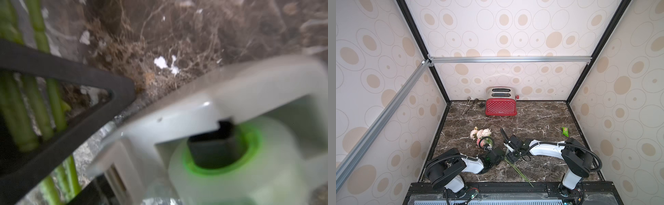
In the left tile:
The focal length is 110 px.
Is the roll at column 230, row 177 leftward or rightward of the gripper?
right
